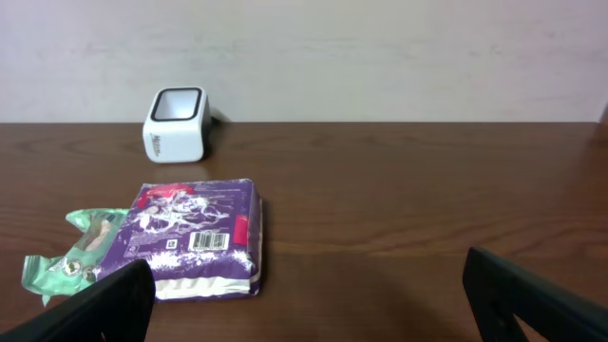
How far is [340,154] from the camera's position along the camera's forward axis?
1.620ft

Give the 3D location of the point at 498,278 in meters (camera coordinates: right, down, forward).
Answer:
(0.051, 0.028, 0.079)

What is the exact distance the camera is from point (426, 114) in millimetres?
593

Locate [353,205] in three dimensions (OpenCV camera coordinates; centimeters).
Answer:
(6.5, 4.4, 38.2)

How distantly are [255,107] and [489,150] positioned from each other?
419 millimetres

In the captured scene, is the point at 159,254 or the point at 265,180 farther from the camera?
the point at 265,180

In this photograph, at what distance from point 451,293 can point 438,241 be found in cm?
6.4

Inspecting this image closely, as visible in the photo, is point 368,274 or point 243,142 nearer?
point 368,274

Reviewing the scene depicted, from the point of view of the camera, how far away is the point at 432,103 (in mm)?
581

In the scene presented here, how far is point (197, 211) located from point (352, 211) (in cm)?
18.2

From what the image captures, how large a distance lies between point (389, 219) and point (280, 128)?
302 millimetres

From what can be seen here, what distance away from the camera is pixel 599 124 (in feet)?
1.885

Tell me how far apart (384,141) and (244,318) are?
0.376m

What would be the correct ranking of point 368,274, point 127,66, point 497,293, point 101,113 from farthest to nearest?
point 101,113, point 127,66, point 368,274, point 497,293

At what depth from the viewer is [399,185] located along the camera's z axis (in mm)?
417

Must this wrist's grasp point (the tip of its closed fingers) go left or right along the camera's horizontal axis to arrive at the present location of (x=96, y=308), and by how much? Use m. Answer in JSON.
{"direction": "left", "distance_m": 0.047}

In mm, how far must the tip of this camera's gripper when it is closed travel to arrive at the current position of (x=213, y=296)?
194

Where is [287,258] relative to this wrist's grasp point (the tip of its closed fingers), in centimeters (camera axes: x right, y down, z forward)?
(-1.4, 5.5, 21.7)

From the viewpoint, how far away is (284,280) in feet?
0.946

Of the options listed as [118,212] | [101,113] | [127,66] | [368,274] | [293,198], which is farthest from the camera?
[101,113]

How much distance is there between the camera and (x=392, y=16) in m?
0.507

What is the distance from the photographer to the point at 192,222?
0.271 metres

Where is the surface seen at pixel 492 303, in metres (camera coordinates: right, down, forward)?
(0.051, 0.036, 0.082)

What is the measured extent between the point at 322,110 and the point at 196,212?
14.82 inches

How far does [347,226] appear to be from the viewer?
35.0cm

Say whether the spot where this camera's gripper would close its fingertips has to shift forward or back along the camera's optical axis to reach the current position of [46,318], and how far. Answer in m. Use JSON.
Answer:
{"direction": "back", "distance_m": 0.032}
